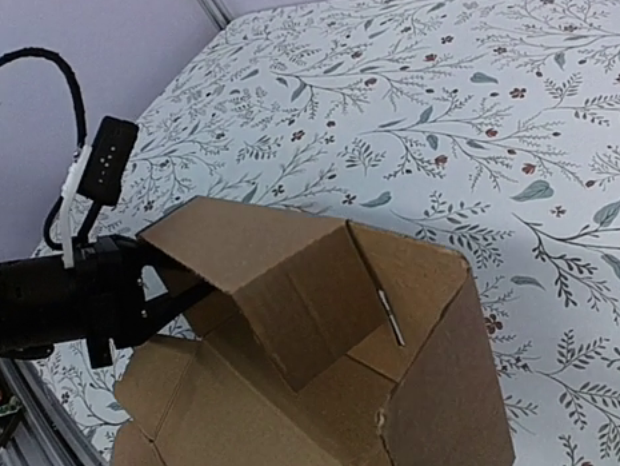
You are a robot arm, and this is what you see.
In this photo, does point (294, 127) lie less than 20 centimetres from the point the shot was taken from? Answer yes or no.
No.
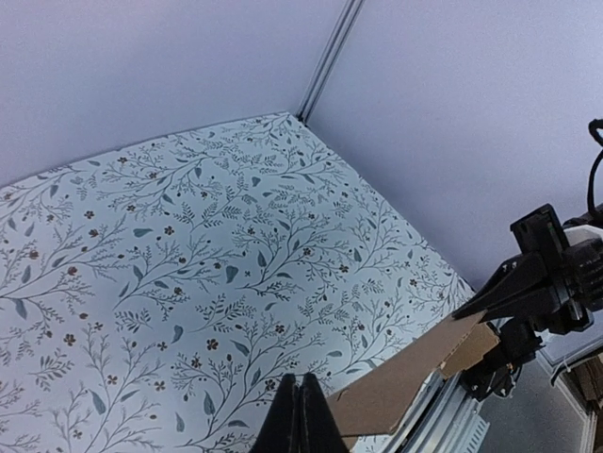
In this photo, does point (434, 343) lie less than 40 centimetres from the point the shot was taken from? Answer yes or no.
Yes.
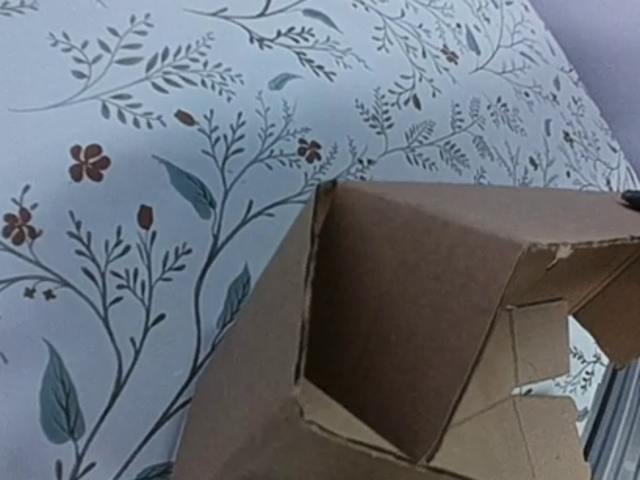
In this photo, does point (371, 214) lie less than 20 centimetres from the point the shot was taken from? Answer yes or no.
Yes.
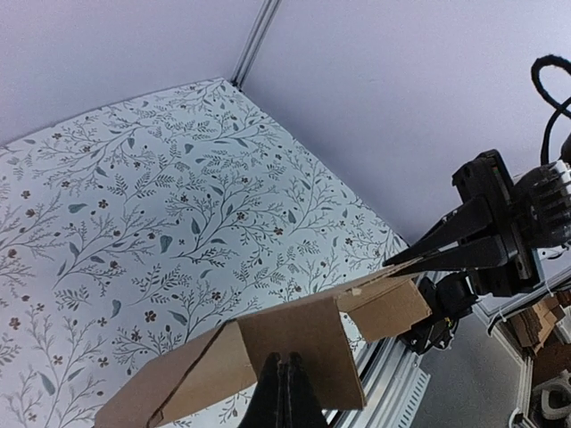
In this photo, does point (317, 41) lie less than 200 centimetres from the point the shot was taken from? Answer yes or no.
Yes.
